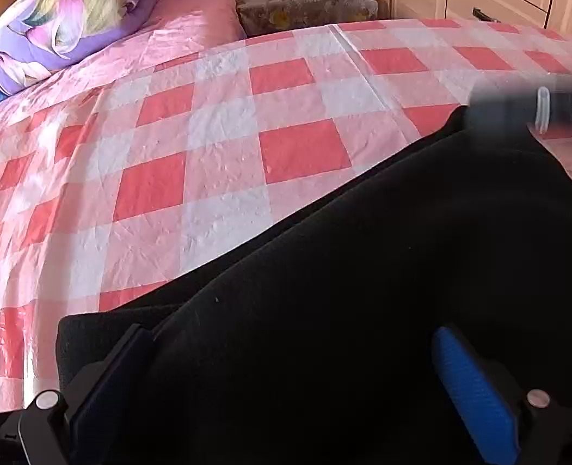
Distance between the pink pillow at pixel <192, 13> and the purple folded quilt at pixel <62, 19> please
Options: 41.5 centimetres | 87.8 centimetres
41.5 centimetres
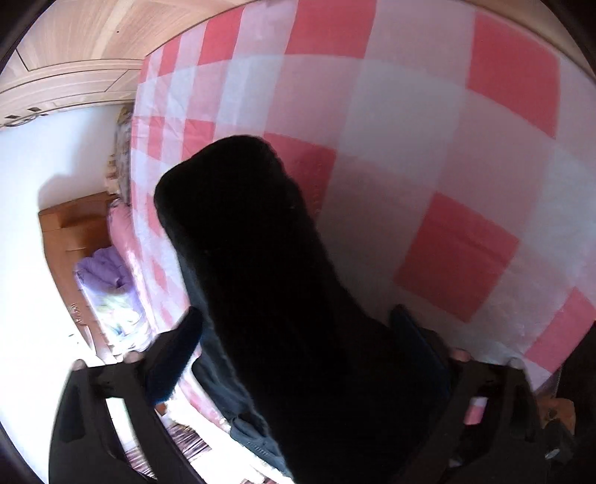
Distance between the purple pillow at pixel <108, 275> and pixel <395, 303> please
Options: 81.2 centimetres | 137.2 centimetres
137.2 centimetres
